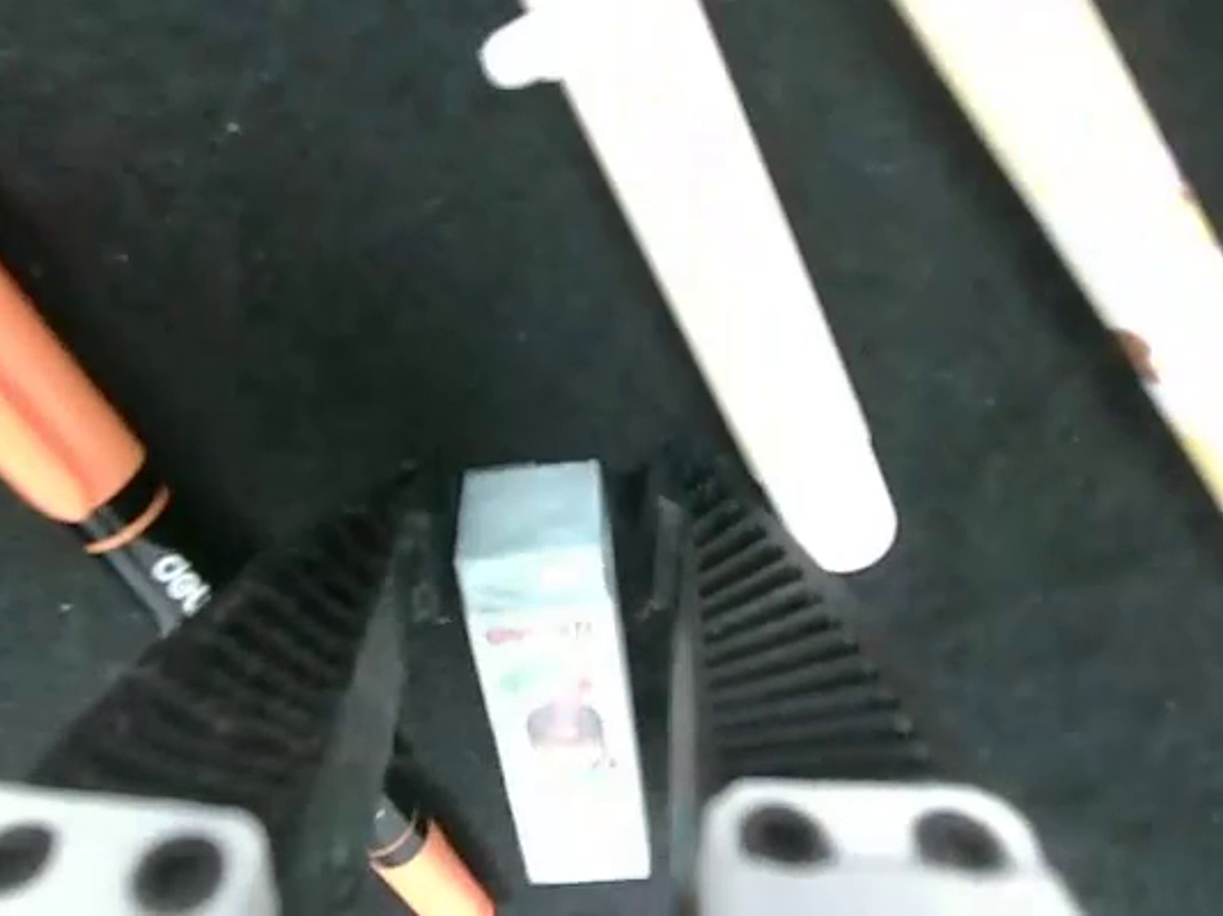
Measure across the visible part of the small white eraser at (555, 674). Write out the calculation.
Physical size ≈ 1.7 cm
Opposite edges: (480, 684), (626, 666)
Size in the image = √((626 − 480)² + (684 − 666)²) = 147 px
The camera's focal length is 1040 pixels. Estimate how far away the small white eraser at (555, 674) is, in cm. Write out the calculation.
Depth = focal length × physical size / size in the image = 1040 × 1.7 / 147 = 12.0 cm
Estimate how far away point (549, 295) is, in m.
0.107
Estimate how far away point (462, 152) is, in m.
0.100
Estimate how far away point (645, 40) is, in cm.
8.4
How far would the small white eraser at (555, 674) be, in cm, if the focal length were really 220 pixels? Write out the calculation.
Depth = focal length × physical size / size in the image = 220 × 1.7 / 147 = 2.5 cm
